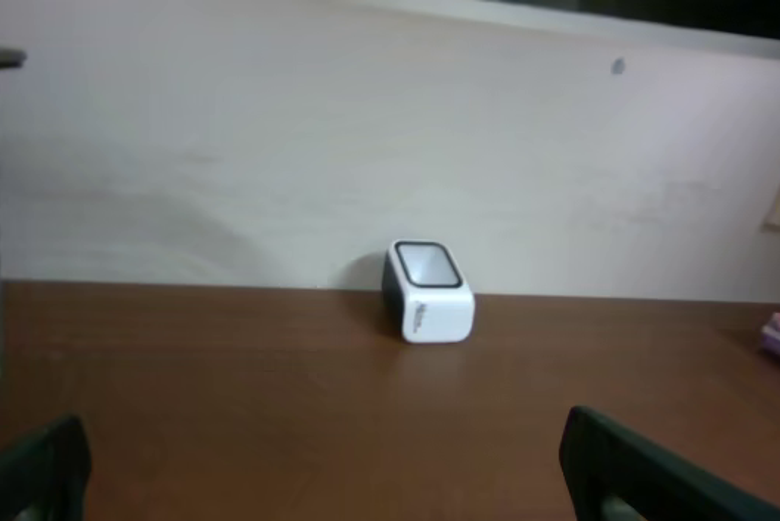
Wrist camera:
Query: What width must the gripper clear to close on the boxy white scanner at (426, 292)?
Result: 11.1 cm.
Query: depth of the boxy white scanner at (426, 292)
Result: 55.5 cm.
